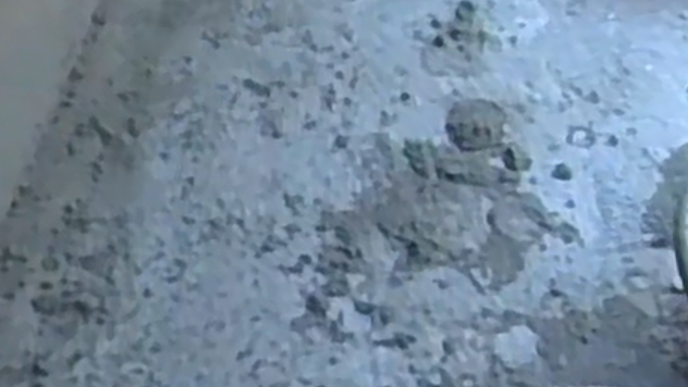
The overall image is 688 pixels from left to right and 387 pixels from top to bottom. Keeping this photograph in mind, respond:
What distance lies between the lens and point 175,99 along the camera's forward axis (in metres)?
0.966

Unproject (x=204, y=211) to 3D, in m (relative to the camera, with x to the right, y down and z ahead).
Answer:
(-0.110, 0.014, 0.882)

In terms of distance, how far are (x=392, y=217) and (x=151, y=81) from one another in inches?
10.33

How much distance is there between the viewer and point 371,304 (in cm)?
82.3

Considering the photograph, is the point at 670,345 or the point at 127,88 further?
the point at 127,88

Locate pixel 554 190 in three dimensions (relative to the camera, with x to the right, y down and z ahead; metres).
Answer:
(0.171, -0.002, 0.883)

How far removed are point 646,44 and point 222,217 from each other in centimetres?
42.5

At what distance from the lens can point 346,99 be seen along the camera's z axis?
0.960 meters

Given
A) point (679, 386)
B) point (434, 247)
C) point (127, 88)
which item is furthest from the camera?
point (127, 88)

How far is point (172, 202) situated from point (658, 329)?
1.282 ft

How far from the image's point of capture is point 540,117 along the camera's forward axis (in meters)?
0.940

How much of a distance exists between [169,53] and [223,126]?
0.355 ft

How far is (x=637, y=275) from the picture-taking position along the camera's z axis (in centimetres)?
82.6

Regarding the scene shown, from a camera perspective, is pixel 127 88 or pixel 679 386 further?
pixel 127 88

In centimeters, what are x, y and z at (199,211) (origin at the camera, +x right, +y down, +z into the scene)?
(-11.4, 1.4, 88.5)

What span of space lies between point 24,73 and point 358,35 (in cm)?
29.4

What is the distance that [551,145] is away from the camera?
0.917 metres

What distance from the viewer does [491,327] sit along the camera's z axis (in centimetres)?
80.2

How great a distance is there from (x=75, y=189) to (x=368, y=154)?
238 mm

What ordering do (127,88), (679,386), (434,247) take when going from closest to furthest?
(679,386) → (434,247) → (127,88)

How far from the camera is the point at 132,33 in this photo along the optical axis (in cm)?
101.8

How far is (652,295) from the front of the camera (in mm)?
813

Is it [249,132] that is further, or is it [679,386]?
[249,132]
